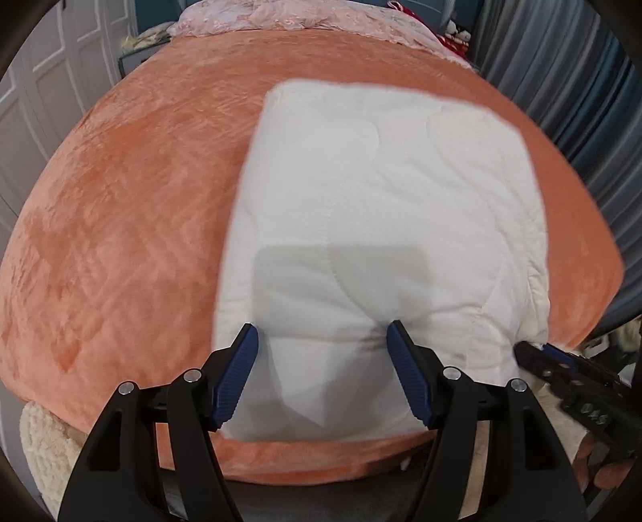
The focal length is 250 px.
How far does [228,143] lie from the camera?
29.4cm

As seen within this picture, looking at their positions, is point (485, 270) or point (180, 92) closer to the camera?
point (485, 270)

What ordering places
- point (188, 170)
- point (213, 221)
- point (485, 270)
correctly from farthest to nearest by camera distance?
point (188, 170) > point (213, 221) > point (485, 270)

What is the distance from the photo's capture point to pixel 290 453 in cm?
14.8

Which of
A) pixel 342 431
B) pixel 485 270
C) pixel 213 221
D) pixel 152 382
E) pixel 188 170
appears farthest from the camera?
pixel 188 170

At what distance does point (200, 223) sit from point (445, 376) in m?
0.241

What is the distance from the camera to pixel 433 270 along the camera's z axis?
128 mm

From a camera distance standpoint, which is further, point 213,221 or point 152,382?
point 213,221

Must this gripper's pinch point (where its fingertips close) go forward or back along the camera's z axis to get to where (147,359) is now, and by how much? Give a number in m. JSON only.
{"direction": "forward", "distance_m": 0.027}

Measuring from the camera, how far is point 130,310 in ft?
0.570

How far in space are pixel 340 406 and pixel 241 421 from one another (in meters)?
0.053

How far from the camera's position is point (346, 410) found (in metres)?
0.108

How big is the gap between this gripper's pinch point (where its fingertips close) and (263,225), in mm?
64

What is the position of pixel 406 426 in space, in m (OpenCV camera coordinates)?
(0.046, 0.090, 0.107)

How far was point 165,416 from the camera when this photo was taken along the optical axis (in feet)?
0.184

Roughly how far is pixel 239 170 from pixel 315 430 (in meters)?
0.271

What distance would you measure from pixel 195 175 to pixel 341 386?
0.904 feet

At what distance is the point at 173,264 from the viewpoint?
20.3cm

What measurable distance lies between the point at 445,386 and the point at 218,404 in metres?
0.072

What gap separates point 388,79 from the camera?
1.642 feet

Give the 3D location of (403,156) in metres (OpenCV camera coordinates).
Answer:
(0.056, -0.071, 0.152)

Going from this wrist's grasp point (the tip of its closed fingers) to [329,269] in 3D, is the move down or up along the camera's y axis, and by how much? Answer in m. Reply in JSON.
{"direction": "up", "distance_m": 0.030}

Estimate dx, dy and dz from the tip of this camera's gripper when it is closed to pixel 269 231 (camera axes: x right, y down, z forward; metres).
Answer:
(-0.029, -0.051, 0.006)

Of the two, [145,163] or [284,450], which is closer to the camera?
[284,450]

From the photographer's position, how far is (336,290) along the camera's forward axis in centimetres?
12.5

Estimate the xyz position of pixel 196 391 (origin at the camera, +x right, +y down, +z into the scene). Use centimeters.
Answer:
(-4.0, 4.2, 6.3)

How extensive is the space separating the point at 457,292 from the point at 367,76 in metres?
0.603
